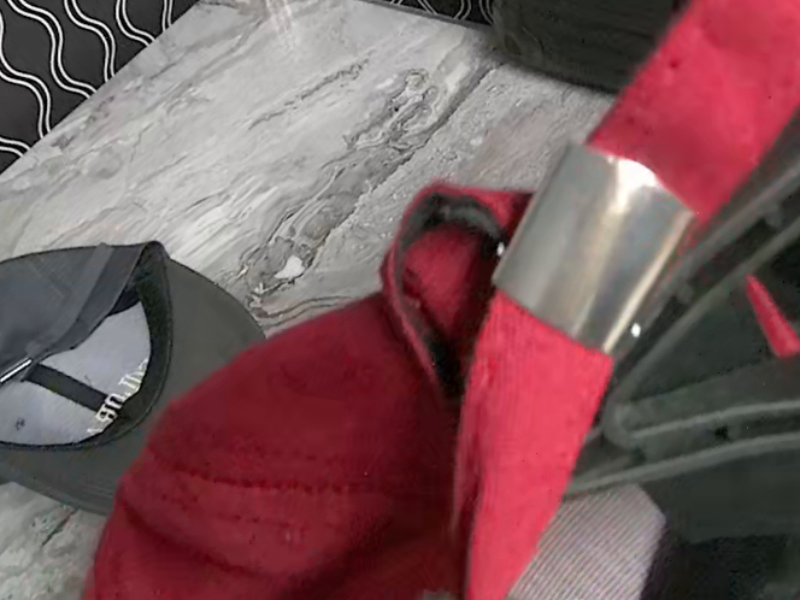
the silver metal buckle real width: 17 mm
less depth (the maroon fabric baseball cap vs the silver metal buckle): the silver metal buckle
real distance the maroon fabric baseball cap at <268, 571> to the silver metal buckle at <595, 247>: 77 mm
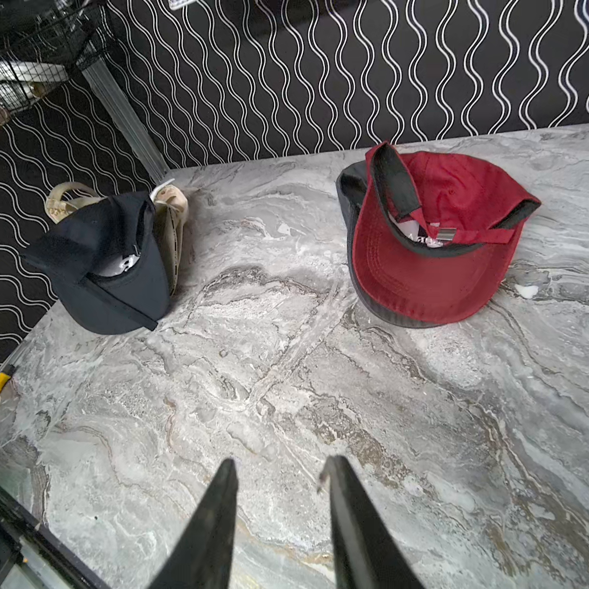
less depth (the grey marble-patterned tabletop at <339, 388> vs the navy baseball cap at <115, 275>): the grey marble-patterned tabletop
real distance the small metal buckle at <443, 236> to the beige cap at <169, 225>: 440 mm
